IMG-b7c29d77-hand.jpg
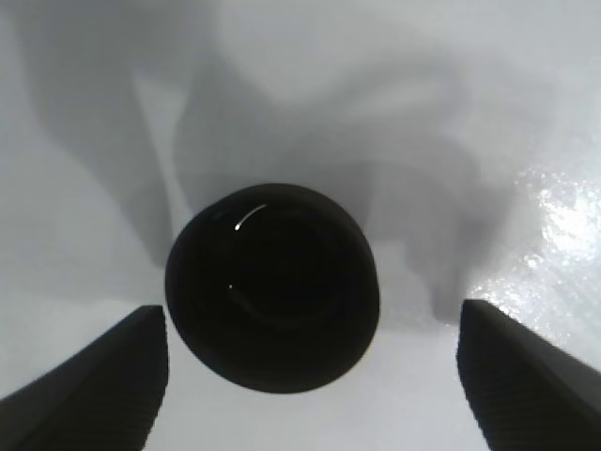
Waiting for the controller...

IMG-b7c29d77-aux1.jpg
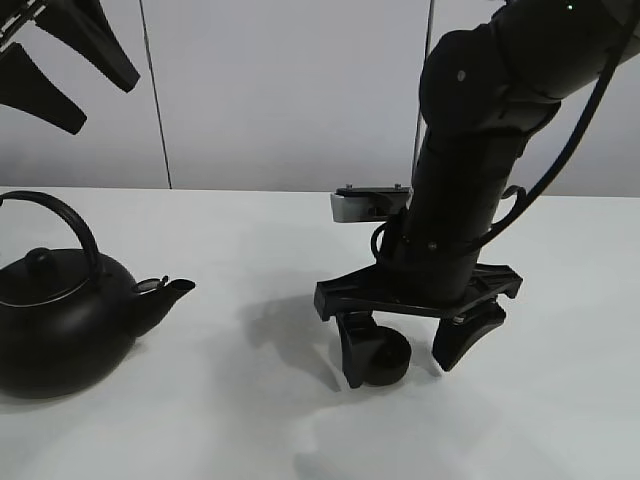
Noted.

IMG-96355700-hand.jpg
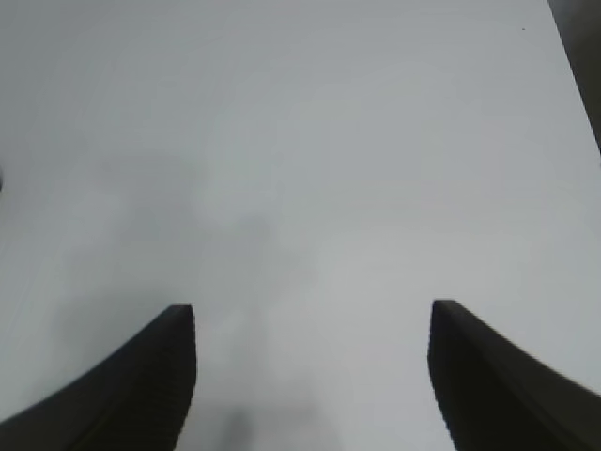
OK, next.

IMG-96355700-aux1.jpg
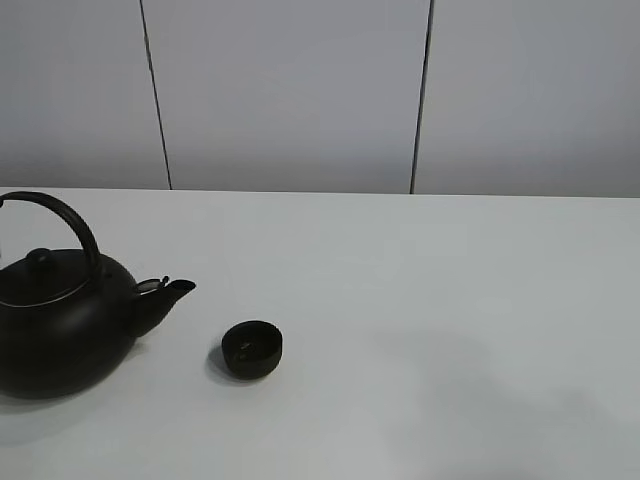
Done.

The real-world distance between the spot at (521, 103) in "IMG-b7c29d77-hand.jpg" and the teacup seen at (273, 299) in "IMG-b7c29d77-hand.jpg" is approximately 9.0 cm.
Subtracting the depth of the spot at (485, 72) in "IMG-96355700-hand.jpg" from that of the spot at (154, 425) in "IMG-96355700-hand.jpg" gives -38.3 cm.
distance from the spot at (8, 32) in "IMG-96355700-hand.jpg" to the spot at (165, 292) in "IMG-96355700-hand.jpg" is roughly 33.9 cm
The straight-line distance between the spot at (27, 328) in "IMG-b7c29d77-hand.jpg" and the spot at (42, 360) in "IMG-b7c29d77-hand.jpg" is 1.3 cm.
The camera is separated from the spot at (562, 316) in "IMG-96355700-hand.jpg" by 33.6 cm.
